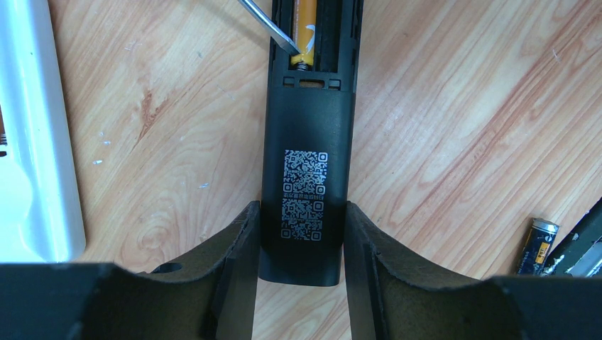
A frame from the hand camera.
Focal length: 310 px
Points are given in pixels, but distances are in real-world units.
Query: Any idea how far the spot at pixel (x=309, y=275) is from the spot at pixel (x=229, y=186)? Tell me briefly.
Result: Approximately 5.8 cm.
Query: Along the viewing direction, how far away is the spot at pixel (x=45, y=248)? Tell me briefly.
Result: Roughly 13.9 cm.
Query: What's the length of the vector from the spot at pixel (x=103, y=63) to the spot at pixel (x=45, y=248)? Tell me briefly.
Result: About 9.0 cm, straight-line.
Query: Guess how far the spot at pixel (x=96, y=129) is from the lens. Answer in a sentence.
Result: It's about 14.9 cm away.
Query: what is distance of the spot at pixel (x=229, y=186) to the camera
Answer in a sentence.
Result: I'd say 15.2 cm.
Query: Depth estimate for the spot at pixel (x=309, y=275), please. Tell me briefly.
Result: Roughly 14.0 cm.
